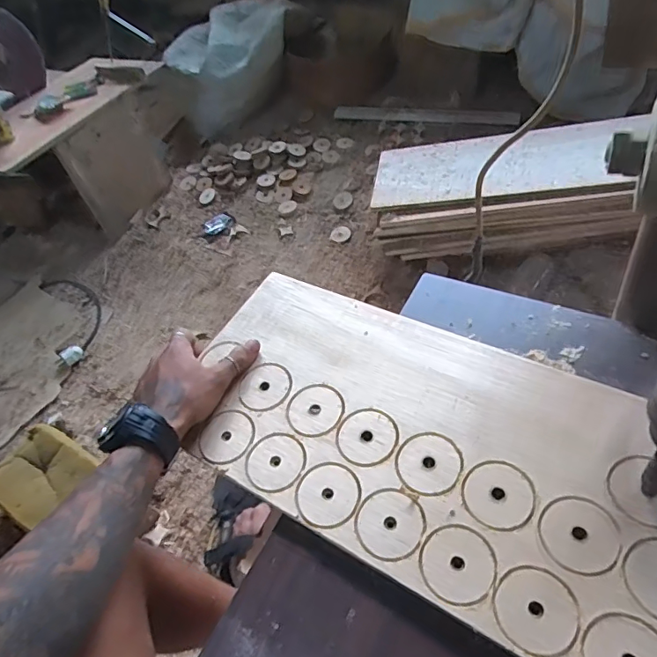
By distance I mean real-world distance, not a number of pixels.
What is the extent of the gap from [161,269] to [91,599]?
1.124 meters

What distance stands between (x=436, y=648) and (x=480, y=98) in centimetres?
163.4

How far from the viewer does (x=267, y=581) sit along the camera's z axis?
40.1 centimetres

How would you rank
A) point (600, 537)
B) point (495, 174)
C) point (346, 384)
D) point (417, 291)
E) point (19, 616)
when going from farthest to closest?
point (495, 174)
point (417, 291)
point (346, 384)
point (600, 537)
point (19, 616)

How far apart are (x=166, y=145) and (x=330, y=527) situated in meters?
1.482

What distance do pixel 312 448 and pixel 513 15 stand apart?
1.421 m

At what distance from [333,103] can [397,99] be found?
0.211 m

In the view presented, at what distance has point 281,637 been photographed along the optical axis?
37.6 cm

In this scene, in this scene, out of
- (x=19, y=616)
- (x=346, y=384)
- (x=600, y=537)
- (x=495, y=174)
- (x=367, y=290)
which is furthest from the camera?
(x=367, y=290)

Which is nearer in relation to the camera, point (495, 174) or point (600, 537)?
point (600, 537)

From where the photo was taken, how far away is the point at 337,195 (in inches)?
56.27

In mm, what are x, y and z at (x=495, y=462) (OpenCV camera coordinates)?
(138, 111, 414)

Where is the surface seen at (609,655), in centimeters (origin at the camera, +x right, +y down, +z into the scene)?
(18.1, 21.1, 32.4)

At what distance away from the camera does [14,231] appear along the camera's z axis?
1.611 metres

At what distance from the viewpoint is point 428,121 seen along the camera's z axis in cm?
155.4

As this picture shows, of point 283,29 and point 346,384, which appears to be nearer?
point 346,384

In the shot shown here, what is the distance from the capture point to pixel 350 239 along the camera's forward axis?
1.325 m

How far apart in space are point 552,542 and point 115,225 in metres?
1.433

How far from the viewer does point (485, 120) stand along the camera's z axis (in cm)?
150.4

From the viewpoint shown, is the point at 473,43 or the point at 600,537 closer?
the point at 600,537

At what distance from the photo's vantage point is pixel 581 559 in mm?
359

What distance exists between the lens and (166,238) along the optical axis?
1433 mm

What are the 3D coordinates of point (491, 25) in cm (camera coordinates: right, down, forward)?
(44.9, -83.4, 138.0)
